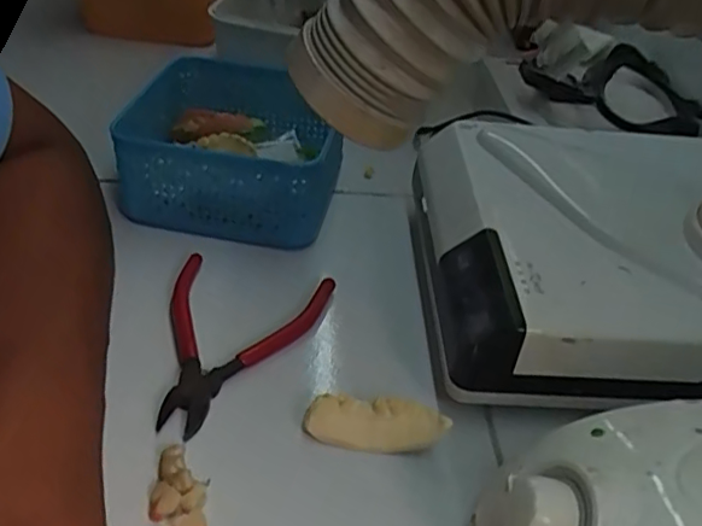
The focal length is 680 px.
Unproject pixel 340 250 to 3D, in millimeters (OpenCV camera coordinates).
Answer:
(-7, -9, 488)

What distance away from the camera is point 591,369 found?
0.308 meters

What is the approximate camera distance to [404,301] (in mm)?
467

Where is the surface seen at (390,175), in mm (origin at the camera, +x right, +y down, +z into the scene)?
(28, -63, 492)

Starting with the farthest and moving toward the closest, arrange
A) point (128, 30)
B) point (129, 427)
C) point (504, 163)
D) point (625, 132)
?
point (128, 30) → point (625, 132) → point (504, 163) → point (129, 427)

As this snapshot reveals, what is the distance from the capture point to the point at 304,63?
25.6cm

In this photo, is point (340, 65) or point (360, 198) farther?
point (360, 198)

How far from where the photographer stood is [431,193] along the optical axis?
393mm

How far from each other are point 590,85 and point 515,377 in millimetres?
246

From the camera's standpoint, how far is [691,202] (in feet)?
1.122

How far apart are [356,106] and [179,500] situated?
0.175m

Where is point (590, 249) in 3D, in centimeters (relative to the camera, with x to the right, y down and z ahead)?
(11.9, -0.7, 33.9)

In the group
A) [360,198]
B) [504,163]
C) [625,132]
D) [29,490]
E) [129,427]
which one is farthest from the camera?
[360,198]

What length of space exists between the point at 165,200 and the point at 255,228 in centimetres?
5.6

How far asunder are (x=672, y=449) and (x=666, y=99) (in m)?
0.303

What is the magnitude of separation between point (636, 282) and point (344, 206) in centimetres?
21.8

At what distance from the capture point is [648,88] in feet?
1.573

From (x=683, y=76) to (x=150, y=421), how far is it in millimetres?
400

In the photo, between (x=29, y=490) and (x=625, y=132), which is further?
(x=625, y=132)

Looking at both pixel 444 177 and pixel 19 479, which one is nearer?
pixel 19 479

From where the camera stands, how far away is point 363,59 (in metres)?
0.244

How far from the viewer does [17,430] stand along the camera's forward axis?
0.803 ft

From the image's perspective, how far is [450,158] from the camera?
0.390 meters
